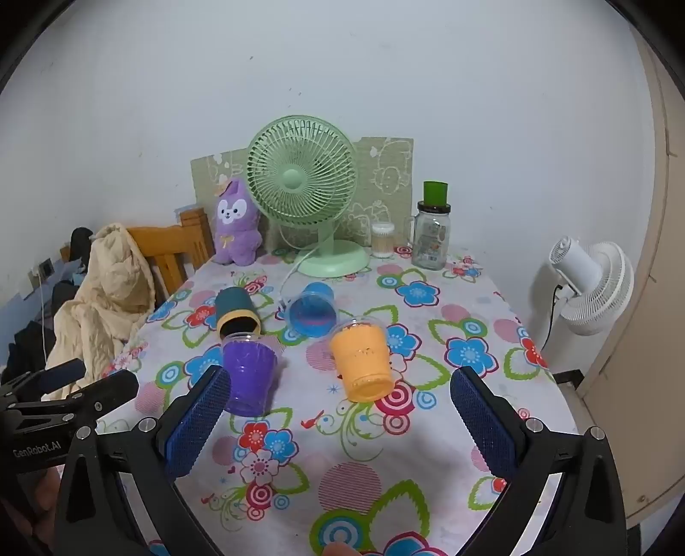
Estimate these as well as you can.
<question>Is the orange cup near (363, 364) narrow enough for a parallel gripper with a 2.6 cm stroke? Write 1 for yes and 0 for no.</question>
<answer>0</answer>
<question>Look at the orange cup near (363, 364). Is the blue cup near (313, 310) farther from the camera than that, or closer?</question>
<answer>farther</answer>
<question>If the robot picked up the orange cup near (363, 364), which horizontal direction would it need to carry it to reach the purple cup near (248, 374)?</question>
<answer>left</answer>
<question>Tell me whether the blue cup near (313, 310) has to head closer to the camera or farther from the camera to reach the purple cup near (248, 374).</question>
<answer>closer</answer>
